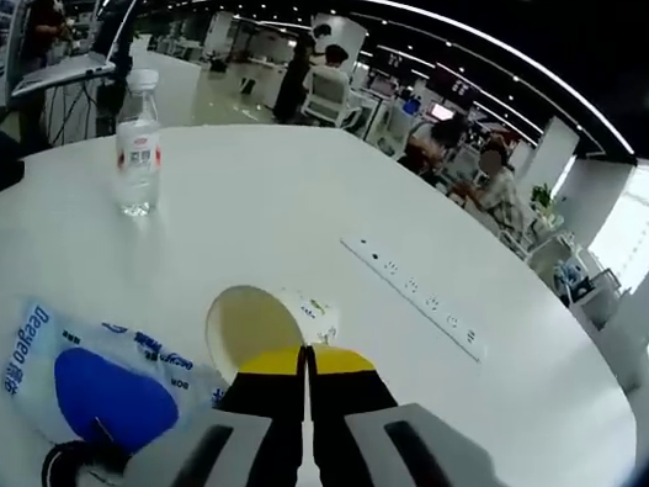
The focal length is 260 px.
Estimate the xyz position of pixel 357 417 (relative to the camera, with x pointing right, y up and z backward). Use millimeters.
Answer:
(10, -48, -59)

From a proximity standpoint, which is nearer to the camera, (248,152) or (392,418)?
(392,418)

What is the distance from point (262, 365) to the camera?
9.3cm

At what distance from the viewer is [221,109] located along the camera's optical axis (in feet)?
10.36

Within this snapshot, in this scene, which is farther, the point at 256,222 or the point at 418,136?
the point at 418,136

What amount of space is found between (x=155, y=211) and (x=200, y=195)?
7.7 cm

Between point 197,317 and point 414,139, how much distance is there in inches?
89.10

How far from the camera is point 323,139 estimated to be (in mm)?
783

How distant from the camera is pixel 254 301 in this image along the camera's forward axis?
0.454ft

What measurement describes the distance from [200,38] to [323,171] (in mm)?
5958

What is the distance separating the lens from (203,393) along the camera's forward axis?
15.8 cm

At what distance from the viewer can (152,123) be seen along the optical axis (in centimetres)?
21.3

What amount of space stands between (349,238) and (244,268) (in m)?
0.18

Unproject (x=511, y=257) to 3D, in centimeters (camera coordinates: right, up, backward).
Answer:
(62.2, -5.0, -69.8)

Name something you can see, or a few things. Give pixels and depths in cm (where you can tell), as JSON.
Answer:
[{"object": "white paper cup", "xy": [255, 328], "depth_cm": 13.7}, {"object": "bottle", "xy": [137, 147], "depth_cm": 21.1}, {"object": "built-in socket strip", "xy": [413, 291], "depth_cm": 36.6}, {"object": "packet", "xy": [91, 375]}, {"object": "round white table", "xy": [276, 202], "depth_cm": 40.9}]

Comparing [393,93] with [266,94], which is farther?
[266,94]

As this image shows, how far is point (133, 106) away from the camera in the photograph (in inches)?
7.47

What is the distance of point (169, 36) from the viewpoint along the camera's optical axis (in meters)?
3.35
